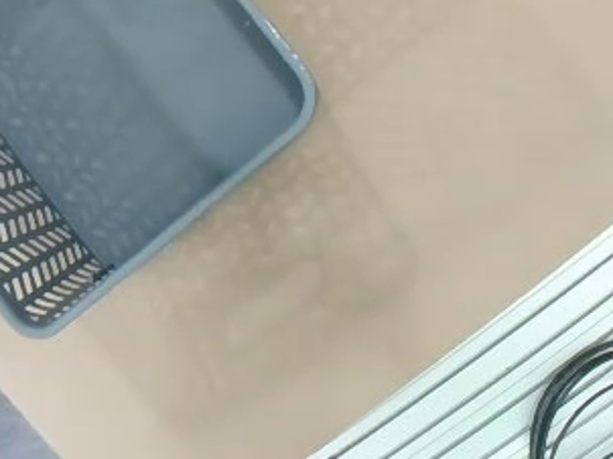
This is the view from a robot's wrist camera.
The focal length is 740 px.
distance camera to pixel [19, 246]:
18 inches
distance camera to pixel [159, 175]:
20 inches
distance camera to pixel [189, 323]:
21 inches
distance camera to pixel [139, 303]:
21 inches
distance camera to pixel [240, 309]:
20 inches
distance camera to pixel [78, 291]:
19 inches
